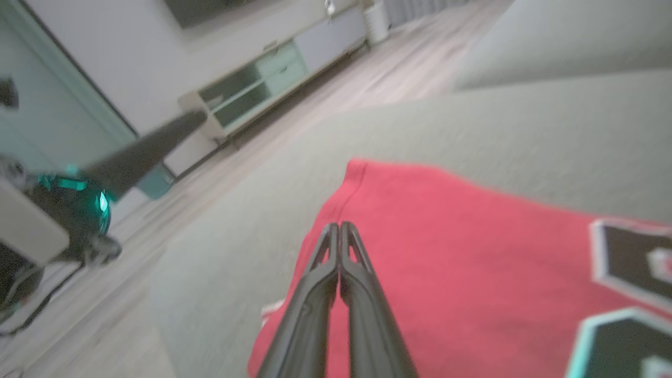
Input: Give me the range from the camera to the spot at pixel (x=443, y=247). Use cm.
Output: 12.5cm
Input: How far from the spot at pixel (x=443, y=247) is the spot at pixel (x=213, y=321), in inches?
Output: 8.7in
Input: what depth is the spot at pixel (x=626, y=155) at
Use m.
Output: 0.158m
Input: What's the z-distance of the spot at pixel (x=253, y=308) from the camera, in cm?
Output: 22.3cm
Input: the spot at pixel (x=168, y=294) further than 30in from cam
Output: no
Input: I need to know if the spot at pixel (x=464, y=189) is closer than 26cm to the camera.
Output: yes
